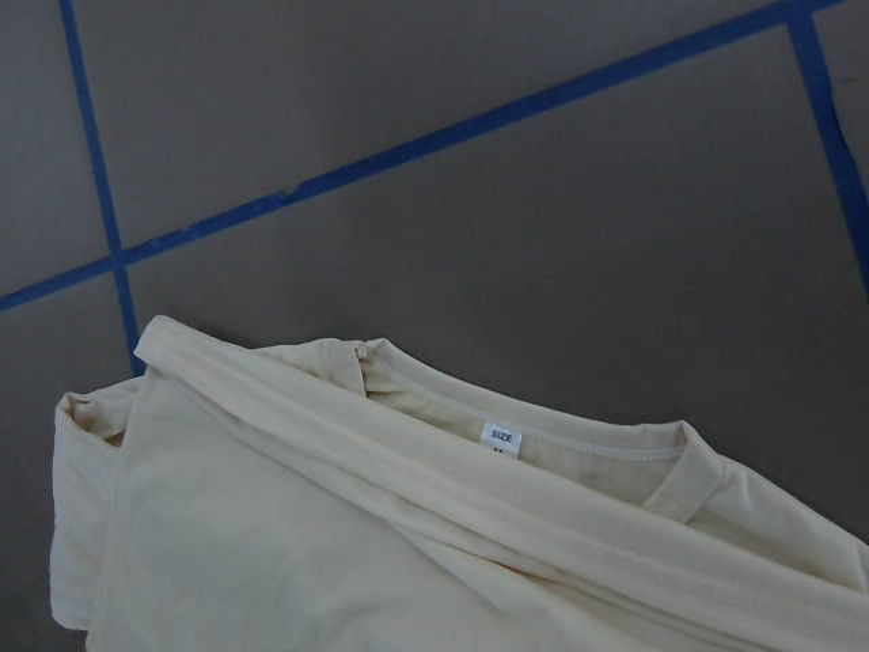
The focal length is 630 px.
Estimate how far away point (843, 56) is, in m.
0.265
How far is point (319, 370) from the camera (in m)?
0.343
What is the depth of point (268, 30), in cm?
35.7
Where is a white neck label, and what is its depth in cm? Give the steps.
Pixel: (501, 439)
Edges: (481, 432), (520, 444)
Apparent size = √((520 − 481)² + (444 − 432)²) = 41 px
Actual size ≈ 2.0 cm
Distance from the camera = focal length × actual size / apparent size = 630 × 2.0 / 41 = 30.7 cm
